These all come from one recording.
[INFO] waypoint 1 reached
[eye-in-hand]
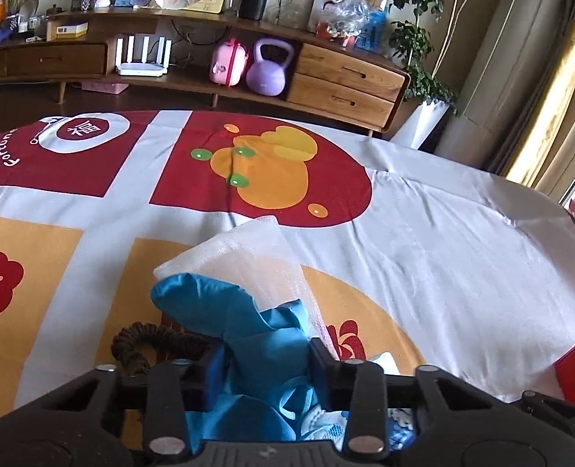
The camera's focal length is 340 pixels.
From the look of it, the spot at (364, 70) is 139.1cm from the camera.
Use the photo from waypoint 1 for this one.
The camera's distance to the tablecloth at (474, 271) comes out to 31.5cm.
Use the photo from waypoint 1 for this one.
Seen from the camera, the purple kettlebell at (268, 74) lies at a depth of 139.1cm.
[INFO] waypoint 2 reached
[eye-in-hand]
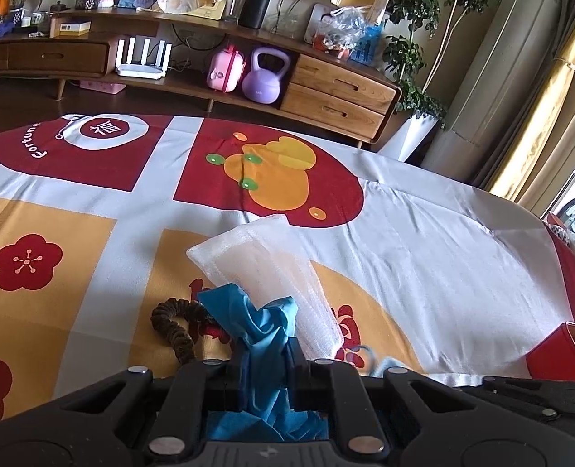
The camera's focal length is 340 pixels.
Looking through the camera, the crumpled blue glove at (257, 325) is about 14.2cm away.
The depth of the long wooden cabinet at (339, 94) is 150.1cm.
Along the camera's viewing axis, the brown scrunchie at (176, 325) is 18.9cm out.
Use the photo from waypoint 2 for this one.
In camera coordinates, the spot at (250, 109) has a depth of 162.0cm.
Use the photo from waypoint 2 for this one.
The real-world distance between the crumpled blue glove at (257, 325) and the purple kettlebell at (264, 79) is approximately 150.0cm.
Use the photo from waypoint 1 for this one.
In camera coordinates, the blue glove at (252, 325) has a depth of 13.5cm.
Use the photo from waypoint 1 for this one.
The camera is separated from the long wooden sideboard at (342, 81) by 142.5cm.
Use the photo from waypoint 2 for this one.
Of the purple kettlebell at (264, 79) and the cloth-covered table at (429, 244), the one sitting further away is the purple kettlebell.
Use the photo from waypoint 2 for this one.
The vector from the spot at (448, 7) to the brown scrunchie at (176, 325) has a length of 188.4cm.
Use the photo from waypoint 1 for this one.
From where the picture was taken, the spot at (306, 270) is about 24.7cm away.
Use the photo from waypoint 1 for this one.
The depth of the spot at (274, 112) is 155.0cm.
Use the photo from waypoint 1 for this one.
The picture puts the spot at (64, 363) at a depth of 14.2cm.
